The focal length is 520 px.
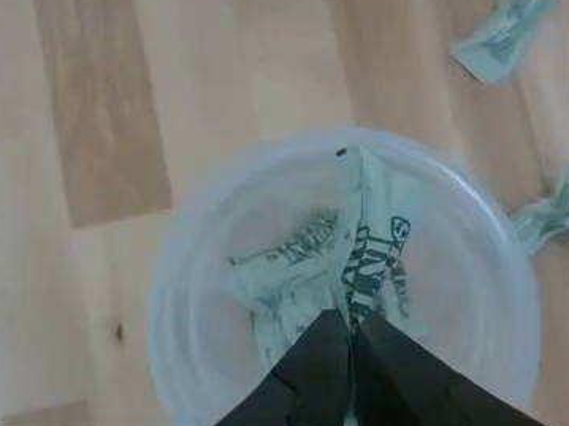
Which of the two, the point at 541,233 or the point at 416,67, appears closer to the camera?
the point at 541,233

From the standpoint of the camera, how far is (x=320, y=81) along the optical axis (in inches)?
9.36

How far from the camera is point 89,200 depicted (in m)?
0.232

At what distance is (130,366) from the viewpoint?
22.0cm

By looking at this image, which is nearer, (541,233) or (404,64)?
(541,233)

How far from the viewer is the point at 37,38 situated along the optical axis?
245mm

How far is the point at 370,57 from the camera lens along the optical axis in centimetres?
23.9

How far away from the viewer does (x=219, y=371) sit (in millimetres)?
143

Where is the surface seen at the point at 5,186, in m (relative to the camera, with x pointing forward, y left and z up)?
(0.234, 0.125, 0.012)

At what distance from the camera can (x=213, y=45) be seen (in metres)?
0.242

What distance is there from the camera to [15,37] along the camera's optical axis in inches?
9.64

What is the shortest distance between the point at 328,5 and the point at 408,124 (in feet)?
0.220

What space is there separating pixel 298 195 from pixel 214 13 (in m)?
0.133

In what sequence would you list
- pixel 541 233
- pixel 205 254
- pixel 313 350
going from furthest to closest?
pixel 541 233 → pixel 205 254 → pixel 313 350

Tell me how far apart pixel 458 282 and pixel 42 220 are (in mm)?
180

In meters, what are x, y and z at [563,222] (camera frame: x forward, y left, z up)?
(0.213, -0.118, -0.004)

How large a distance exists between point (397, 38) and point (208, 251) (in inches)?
5.92

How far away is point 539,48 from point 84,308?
23.7 centimetres

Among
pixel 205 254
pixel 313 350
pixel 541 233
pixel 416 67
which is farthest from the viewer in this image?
pixel 416 67

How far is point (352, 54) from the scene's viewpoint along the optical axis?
0.785ft

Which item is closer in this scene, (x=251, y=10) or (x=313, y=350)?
(x=313, y=350)

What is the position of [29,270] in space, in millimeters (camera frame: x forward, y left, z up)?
(228, 112, -25)

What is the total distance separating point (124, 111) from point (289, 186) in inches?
4.81
